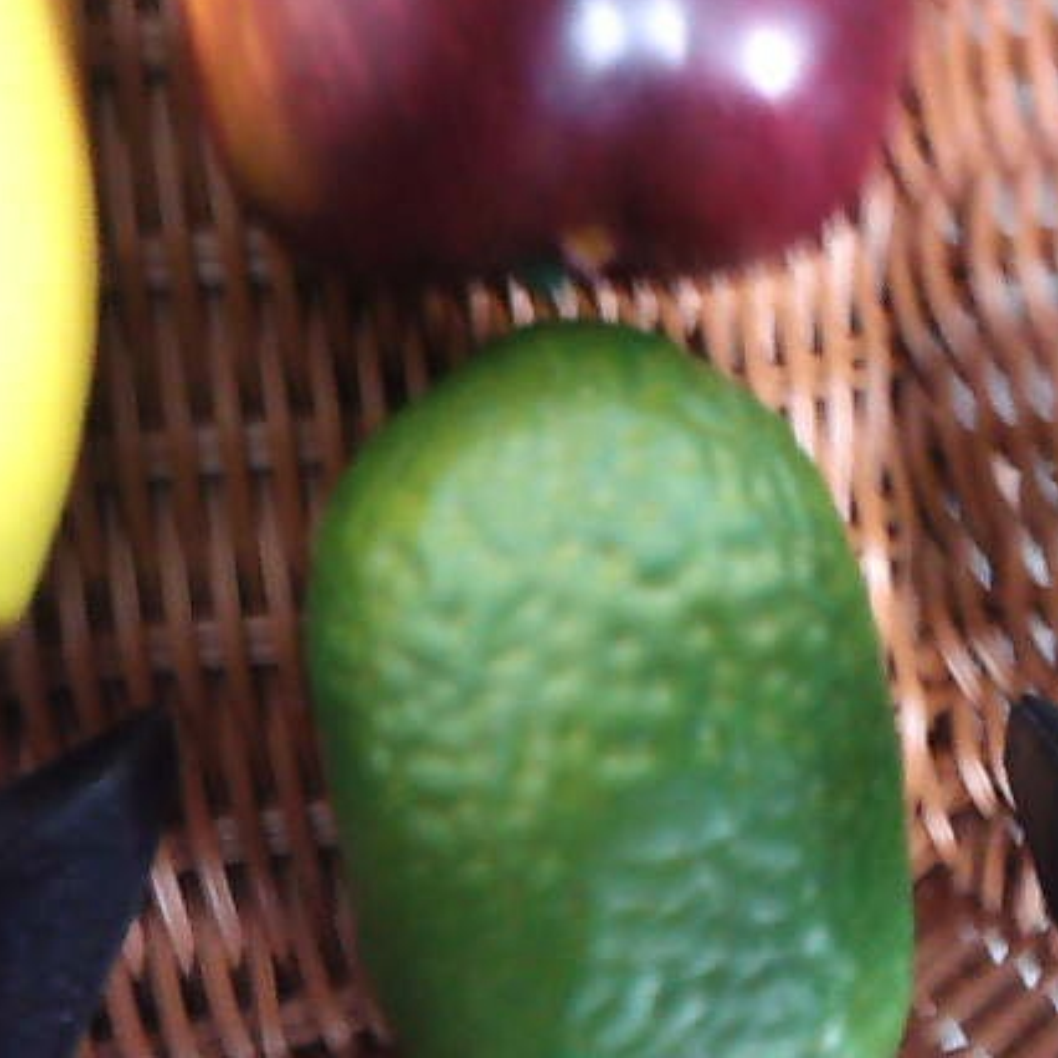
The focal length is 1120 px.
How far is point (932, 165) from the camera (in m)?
0.14
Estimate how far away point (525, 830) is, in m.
0.09
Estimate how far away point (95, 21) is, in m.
0.12
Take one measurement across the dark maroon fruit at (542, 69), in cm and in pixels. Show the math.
Real span ≈ 6.2 cm
Endpoints: (194, 69), (902, 69)
Span in pixels = 902 - 194 = 708 px
